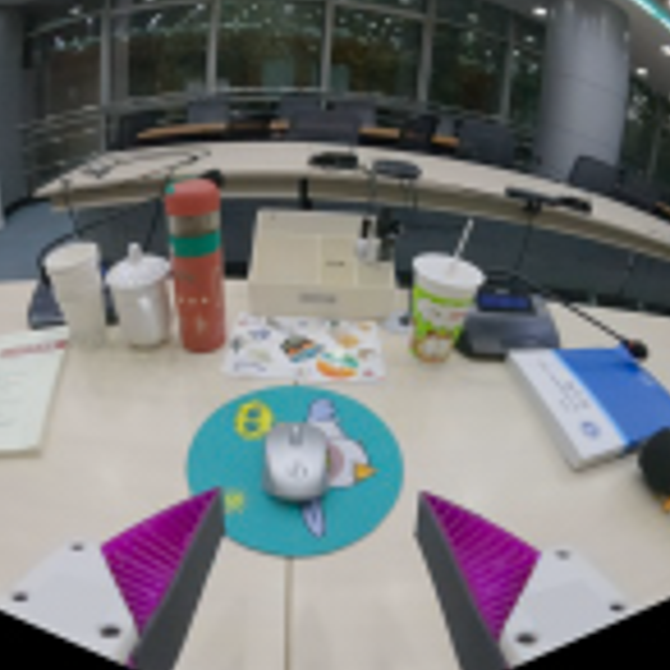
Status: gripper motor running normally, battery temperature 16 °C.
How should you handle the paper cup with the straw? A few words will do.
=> Grip gently and keep it upright.
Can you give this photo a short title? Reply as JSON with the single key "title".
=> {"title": "Gripper Facing a Meeting-Room Desk"}
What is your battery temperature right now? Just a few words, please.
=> 16 °C
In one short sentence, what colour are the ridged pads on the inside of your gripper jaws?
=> The ridged pads are bright purple-magenta.
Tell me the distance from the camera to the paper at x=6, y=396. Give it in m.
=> 0.393
